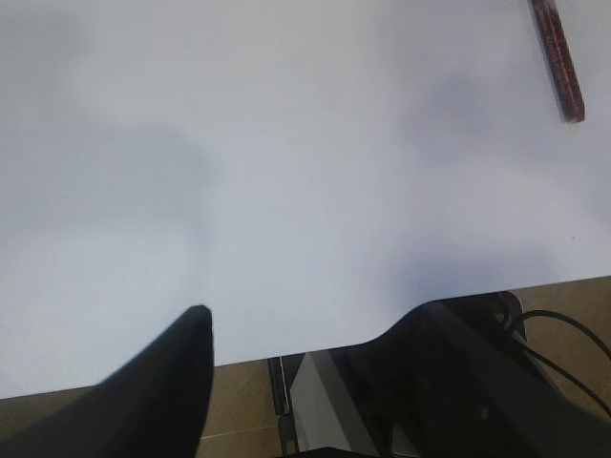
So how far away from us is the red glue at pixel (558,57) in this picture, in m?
0.360 m
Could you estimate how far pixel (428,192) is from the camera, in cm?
35.9 cm
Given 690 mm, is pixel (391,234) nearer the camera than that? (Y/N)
Y
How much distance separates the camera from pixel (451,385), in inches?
3.7 in
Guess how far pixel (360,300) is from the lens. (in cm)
35.5 cm
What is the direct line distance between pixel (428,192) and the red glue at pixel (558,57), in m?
0.142 m
